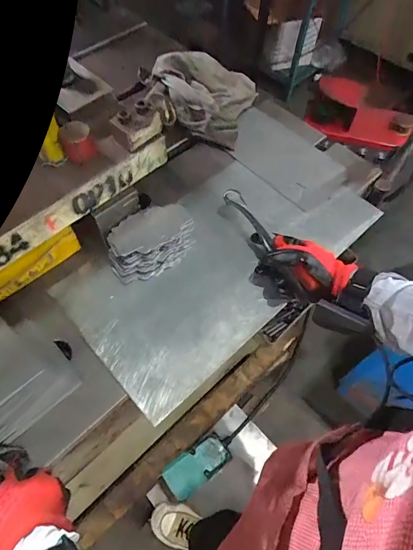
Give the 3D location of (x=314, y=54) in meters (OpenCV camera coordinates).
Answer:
(0.689, -1.411, 2.352)

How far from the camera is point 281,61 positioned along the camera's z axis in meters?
2.09

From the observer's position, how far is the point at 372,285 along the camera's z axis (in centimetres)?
45.1

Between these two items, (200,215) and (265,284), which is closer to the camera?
(265,284)

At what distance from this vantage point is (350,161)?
0.70 m

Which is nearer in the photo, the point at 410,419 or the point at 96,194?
the point at 410,419

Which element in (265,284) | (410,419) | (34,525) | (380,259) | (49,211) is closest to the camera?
(34,525)

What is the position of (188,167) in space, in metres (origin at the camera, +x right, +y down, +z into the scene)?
(-0.033, -0.194, 0.662)

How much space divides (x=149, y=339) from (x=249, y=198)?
0.31 m

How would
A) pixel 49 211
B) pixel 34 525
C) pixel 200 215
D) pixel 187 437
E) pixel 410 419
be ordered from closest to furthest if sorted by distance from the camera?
pixel 34 525
pixel 410 419
pixel 49 211
pixel 200 215
pixel 187 437

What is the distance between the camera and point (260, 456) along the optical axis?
1.19 metres

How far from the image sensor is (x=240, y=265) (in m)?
0.59

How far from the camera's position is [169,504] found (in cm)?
107.7

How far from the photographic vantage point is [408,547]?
0.17 m

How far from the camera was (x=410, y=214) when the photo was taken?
1.56 meters

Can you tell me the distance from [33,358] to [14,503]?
19.7 cm

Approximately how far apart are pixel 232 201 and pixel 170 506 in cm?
91.9

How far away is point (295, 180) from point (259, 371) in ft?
2.51

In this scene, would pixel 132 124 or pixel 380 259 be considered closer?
pixel 132 124

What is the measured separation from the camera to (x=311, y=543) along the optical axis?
339 mm

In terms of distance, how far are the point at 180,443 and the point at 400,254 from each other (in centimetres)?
137.9

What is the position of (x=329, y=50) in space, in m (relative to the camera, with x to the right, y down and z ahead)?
(0.823, -1.498, 2.456)

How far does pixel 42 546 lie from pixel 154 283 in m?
0.35
